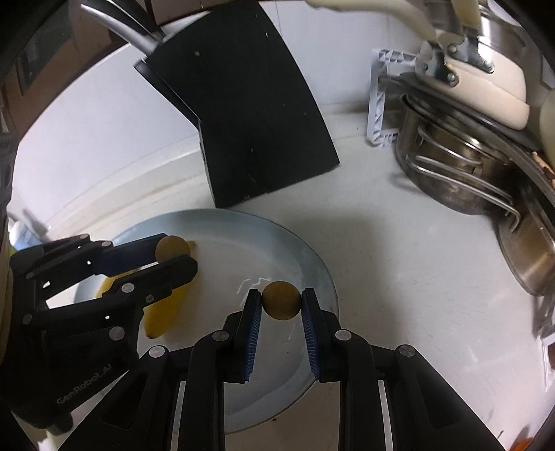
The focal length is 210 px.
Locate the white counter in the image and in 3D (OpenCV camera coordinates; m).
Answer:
[399,263], at (0.116, 0.024, 0.186)

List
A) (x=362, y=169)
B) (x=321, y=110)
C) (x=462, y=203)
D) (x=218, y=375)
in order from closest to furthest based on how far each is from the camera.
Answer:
(x=218, y=375)
(x=462, y=203)
(x=362, y=169)
(x=321, y=110)

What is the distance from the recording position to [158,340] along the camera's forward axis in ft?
0.525

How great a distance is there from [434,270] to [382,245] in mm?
63

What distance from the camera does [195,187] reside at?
0.300 m

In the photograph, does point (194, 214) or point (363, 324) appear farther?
point (194, 214)

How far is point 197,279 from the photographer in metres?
0.197

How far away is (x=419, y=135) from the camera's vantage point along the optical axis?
195 mm

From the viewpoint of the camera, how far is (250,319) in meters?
0.092

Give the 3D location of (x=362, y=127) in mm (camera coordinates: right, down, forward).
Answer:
(145, -196, 323)

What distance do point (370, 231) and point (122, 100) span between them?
36.7cm

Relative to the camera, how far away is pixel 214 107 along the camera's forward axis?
15.9cm

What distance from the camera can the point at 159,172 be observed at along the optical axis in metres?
0.291

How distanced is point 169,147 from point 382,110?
0.325 meters

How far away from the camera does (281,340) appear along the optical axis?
0.153 m

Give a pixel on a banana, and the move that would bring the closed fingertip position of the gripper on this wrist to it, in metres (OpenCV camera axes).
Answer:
[162, 315], offset (-0.103, 0.030, 0.028)

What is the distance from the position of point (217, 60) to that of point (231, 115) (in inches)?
2.23

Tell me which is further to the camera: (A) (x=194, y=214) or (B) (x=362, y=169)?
(B) (x=362, y=169)

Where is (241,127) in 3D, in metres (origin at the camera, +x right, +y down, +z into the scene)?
(-0.038, -0.107, 0.186)
